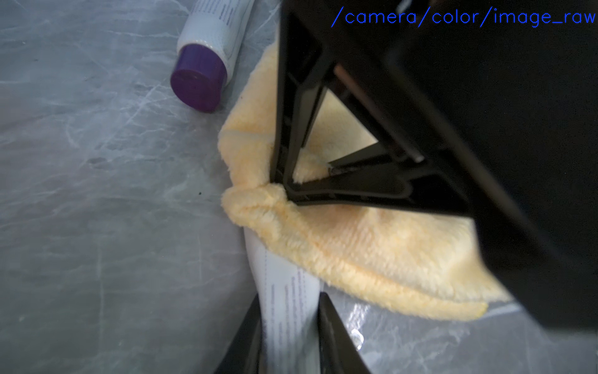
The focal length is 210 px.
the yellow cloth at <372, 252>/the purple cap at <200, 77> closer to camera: The yellow cloth.
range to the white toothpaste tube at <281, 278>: 8.4 centimetres.
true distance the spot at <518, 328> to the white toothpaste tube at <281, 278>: 13.3 centimetres.
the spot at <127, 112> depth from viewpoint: 11.4 centimetres.
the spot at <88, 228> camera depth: 9.2 centimetres.
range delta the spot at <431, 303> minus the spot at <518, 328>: -2.1 centimetres.
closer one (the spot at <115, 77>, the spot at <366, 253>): The spot at <366, 253>.
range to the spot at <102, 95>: 11.5 centimetres.
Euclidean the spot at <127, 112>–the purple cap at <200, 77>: 4.6 centimetres.
